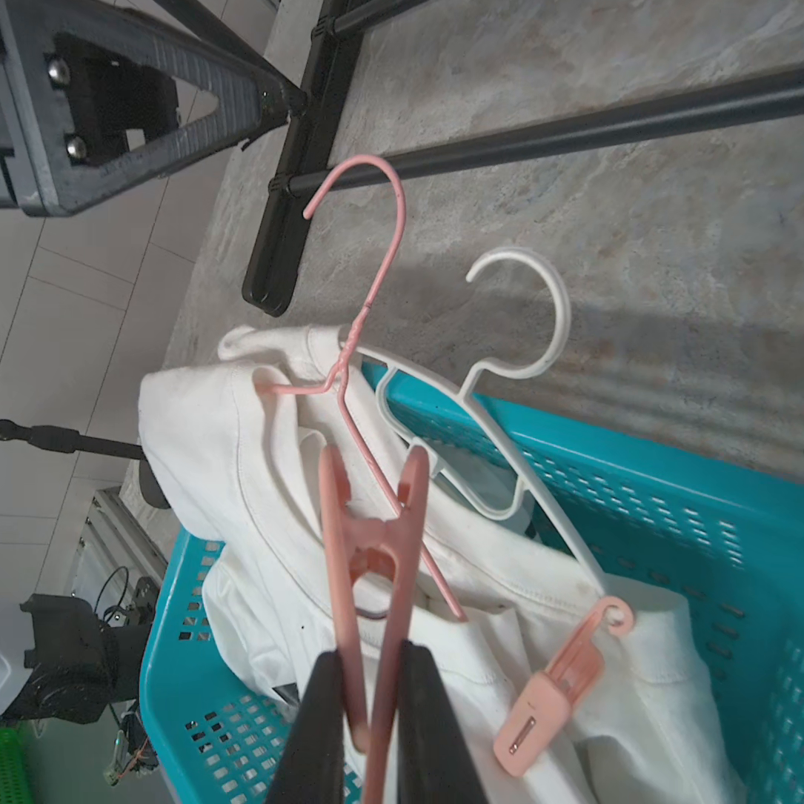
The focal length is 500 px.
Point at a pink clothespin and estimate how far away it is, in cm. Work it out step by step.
Position in the image: (557, 688)
Edges: (502, 766), (621, 599)
Size in the image = sqrt((621 - 502)^2 + (766 - 599)^2) = 205 px
Physical size: about 8.1 cm
Distance = focal length * physical size / size in the image = 500 * 8.1 / 205 = 19.8 cm
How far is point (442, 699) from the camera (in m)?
0.080
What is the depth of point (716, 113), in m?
0.245
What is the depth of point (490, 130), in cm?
38.3
